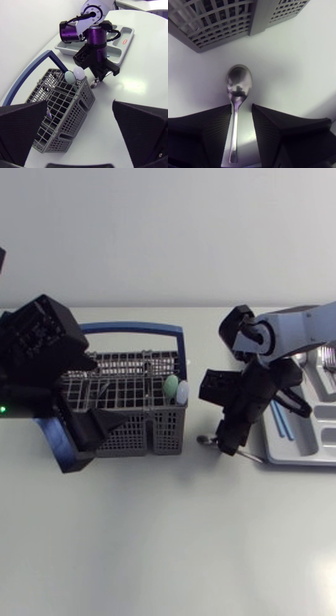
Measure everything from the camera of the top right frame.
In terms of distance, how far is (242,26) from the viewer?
3.35 inches

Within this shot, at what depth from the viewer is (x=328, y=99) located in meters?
0.130

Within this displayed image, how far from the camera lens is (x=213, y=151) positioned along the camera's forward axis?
5.6 cm

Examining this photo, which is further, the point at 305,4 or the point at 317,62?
the point at 317,62

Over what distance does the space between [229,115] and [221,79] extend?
4.0 centimetres

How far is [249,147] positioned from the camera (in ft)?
0.383

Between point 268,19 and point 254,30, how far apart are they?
0.79 inches

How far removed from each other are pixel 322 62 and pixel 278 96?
0.275 ft

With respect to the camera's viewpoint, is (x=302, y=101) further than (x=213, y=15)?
Yes

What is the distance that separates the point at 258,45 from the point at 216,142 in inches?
4.15

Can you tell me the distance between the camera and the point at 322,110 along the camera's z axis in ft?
0.421

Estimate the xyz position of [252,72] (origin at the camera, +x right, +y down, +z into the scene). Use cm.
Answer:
(0.0, -1.3, 11.6)

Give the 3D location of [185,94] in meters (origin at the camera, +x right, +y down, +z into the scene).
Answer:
(-0.079, 0.013, 0.107)

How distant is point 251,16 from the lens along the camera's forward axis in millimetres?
72

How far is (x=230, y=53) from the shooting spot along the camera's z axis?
11.3 centimetres

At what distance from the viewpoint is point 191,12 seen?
4.3 centimetres

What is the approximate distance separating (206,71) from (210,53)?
2.1 centimetres

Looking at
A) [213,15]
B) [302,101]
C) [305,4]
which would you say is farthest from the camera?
[302,101]

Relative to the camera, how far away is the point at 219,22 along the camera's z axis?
6.5 cm

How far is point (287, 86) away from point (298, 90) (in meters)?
0.018

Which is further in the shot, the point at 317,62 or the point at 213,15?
the point at 317,62

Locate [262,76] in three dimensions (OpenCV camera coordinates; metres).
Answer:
(0.012, -0.008, 0.117)

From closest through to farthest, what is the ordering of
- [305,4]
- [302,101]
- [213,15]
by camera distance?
1. [213,15]
2. [305,4]
3. [302,101]
